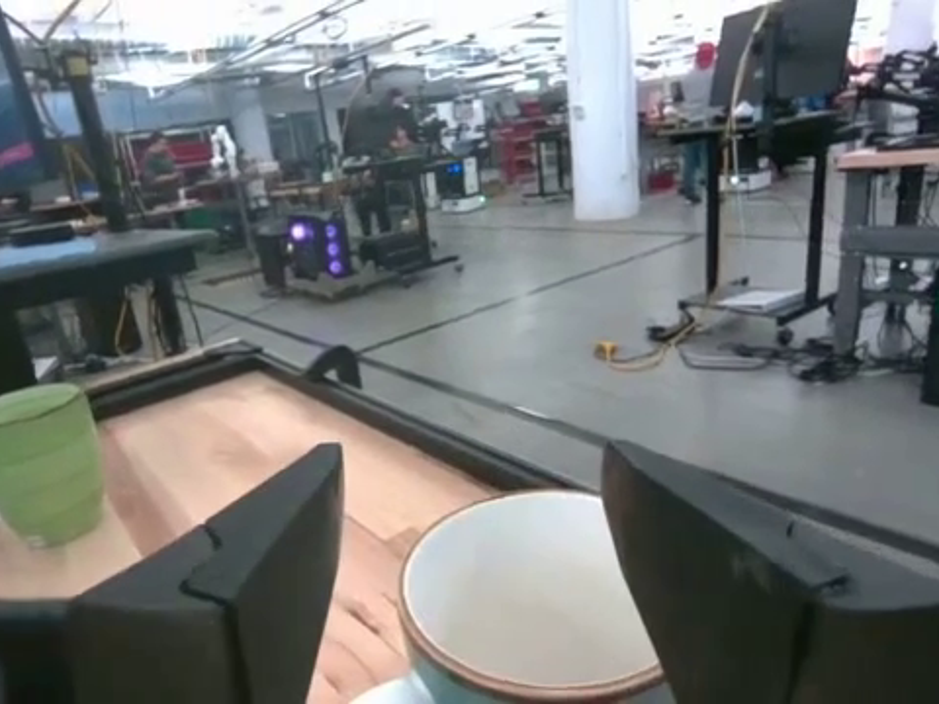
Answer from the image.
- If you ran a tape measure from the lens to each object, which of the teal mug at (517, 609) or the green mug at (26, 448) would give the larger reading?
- the green mug
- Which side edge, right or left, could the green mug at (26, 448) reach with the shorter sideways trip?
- left
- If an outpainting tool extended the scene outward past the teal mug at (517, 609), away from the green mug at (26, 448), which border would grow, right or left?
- right
